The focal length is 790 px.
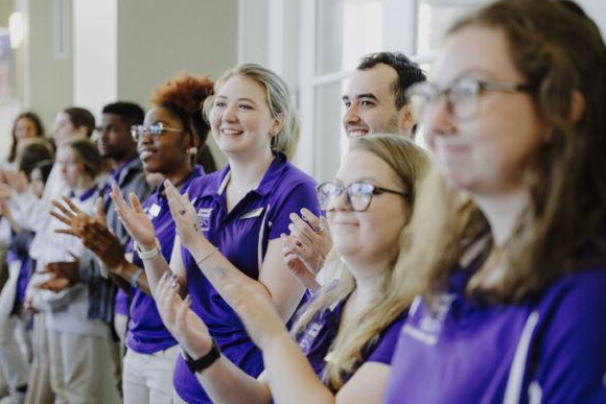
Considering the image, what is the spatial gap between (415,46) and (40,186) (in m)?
2.49

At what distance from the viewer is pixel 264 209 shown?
2174mm

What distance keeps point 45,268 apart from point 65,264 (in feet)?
0.36

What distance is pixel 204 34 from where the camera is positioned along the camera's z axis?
448cm

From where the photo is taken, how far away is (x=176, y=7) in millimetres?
4439

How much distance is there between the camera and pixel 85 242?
9.26 feet

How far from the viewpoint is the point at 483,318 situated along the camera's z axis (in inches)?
37.1

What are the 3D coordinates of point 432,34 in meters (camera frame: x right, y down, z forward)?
(0.44, -0.57, 2.71)

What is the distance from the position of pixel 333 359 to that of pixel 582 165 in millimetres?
641

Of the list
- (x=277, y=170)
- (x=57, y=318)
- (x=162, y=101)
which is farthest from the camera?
(x=57, y=318)

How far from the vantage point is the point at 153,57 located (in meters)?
4.45

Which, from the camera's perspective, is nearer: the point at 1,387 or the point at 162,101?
the point at 162,101

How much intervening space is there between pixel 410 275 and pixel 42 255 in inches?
115

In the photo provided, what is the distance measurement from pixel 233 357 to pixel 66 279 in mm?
1590

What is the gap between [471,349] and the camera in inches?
36.7

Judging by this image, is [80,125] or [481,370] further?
[80,125]

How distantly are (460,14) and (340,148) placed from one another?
256 centimetres

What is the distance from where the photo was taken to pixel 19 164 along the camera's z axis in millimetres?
4803

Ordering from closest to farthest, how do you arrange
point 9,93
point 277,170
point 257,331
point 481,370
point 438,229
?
point 481,370 → point 438,229 → point 257,331 → point 277,170 → point 9,93

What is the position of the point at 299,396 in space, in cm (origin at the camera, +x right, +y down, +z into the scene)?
(-1, 32, 132)

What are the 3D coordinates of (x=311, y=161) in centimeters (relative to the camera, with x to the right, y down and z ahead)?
(4, -20, 394)

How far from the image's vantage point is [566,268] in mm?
854

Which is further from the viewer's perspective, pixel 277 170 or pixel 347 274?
pixel 277 170
